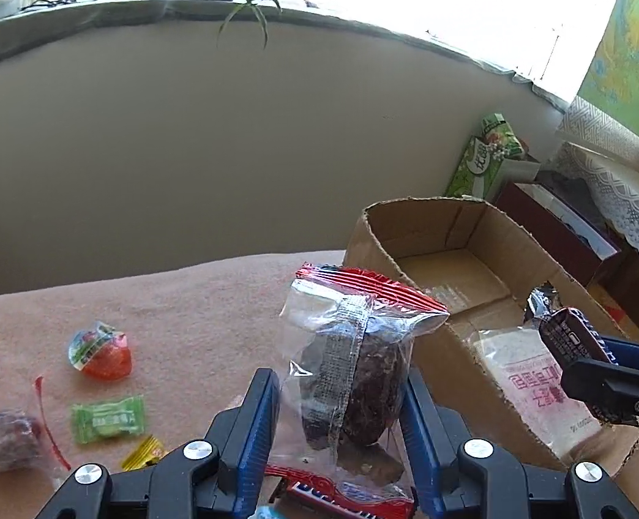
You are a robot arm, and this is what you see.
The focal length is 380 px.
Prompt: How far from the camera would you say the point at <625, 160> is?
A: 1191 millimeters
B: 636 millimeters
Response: A

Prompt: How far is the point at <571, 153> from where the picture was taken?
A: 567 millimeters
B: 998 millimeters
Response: B

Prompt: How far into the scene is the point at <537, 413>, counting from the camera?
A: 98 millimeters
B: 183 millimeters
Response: B

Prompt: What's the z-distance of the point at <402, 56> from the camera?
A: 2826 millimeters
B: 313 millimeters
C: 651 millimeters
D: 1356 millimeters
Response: C

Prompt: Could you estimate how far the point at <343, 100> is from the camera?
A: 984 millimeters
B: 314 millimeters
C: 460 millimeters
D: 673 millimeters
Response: D

